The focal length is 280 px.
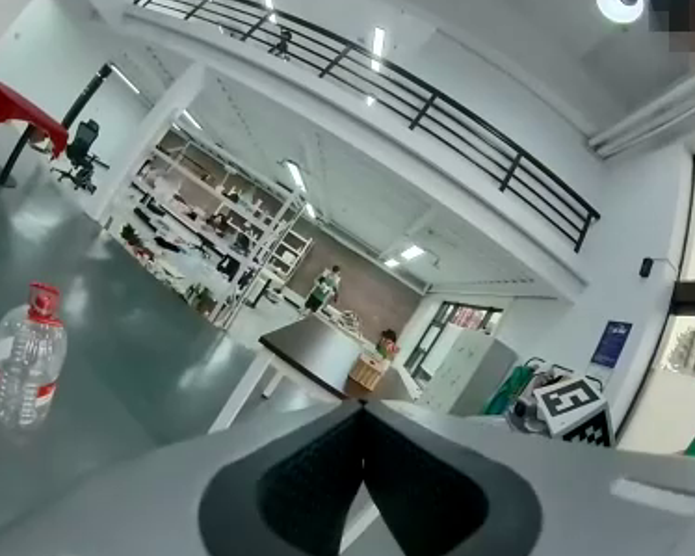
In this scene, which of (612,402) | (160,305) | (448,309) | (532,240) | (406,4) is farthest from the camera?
(448,309)

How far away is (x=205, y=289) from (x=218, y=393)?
171.4 centimetres

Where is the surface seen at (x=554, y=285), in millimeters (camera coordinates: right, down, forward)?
(2338, 106, 2748)

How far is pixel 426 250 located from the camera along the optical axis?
453.4cm

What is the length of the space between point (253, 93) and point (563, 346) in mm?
4565

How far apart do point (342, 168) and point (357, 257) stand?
11.584 feet

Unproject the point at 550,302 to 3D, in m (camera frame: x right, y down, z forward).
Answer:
(2.648, 0.342, 3.187)

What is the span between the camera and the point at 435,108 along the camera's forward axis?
2.96 meters

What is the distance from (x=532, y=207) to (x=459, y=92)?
1799mm

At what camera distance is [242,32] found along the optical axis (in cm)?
300.9

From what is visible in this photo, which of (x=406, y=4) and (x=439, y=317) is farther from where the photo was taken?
(x=439, y=317)

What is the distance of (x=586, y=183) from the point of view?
3.10 meters

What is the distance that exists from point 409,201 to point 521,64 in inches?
103.67

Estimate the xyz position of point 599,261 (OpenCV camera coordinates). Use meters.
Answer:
(2.960, -0.166, 2.632)

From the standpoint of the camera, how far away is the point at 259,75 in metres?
2.78

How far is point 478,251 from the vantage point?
4076mm

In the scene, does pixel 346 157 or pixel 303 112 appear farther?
pixel 346 157

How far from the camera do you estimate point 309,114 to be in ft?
9.03

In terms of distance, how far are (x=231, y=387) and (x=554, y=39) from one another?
5441 millimetres

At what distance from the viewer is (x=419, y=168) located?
2732 mm

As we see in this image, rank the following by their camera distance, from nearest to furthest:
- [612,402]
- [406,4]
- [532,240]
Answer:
1. [612,402]
2. [532,240]
3. [406,4]

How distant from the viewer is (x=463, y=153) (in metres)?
2.94

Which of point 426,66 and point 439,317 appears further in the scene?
point 439,317
